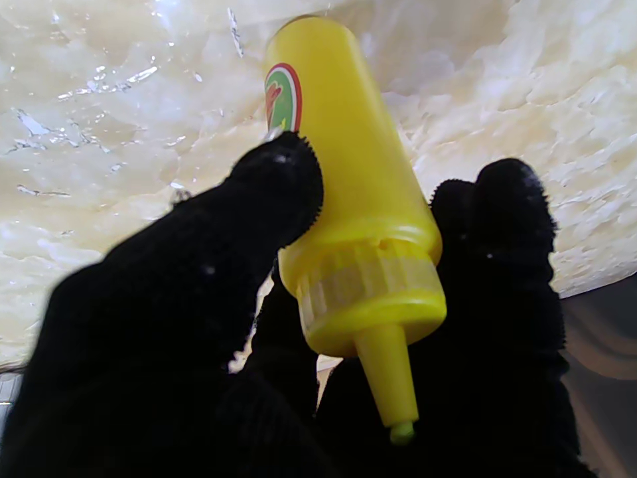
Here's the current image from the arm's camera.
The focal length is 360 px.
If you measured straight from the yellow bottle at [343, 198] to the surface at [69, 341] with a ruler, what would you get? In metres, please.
Around 0.062 m

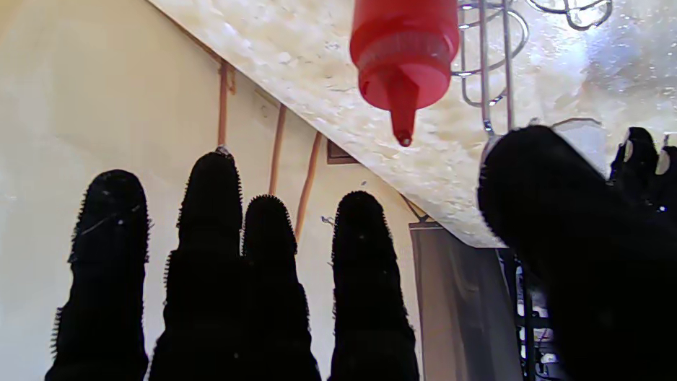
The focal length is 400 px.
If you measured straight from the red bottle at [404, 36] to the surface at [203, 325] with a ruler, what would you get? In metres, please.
Around 0.129 m

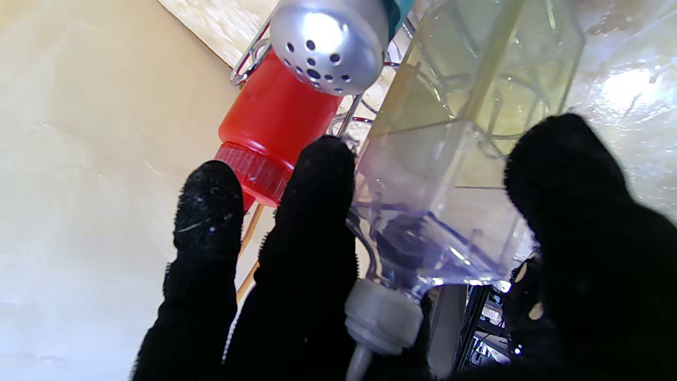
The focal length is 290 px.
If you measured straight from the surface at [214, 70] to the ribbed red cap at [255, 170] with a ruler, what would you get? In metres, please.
Around 0.264 m

